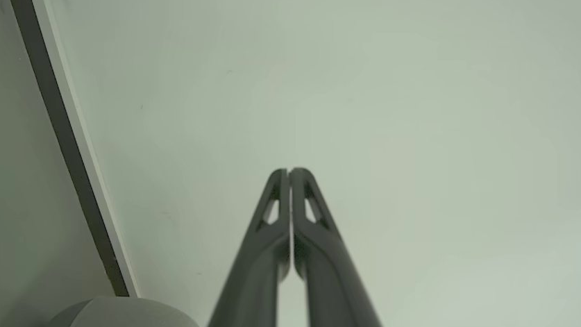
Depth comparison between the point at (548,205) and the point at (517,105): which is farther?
The point at (548,205).
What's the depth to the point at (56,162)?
70.2 centimeters.
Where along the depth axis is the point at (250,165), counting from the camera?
73.2 centimeters.
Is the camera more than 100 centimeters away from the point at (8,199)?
No.
